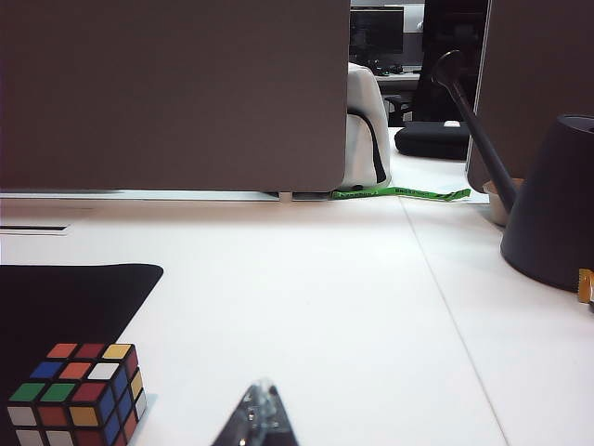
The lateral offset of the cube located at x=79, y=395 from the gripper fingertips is 13 cm left.
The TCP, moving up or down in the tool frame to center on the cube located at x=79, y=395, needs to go 14 cm down.
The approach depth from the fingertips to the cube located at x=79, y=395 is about 10 cm.
